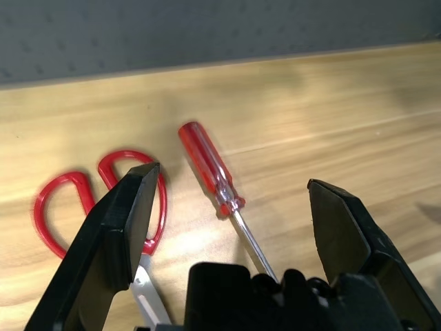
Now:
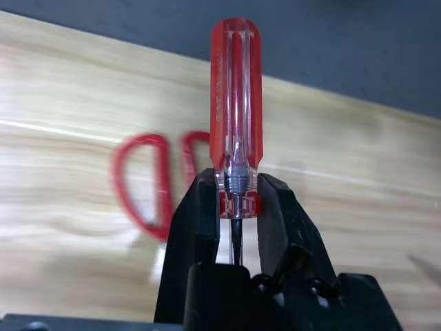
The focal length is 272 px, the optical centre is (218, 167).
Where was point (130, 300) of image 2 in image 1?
out of view
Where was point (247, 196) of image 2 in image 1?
moved
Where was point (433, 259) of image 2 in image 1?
[393, 186]
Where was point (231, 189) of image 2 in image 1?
moved
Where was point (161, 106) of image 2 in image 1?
[70, 140]
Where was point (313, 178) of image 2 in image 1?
[250, 154]
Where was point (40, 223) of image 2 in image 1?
out of view
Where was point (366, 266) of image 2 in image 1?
hidden
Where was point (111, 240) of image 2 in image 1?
hidden
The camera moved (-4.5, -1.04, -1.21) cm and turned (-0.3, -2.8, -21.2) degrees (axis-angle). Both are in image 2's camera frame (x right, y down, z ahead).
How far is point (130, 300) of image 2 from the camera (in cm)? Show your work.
Match in image 1: out of view, so can't triangulate
Depth ≈ 18.9 cm
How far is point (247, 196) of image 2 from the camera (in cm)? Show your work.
Match in image 1: it moved, so can't triangulate
Depth ≈ 11.5 cm
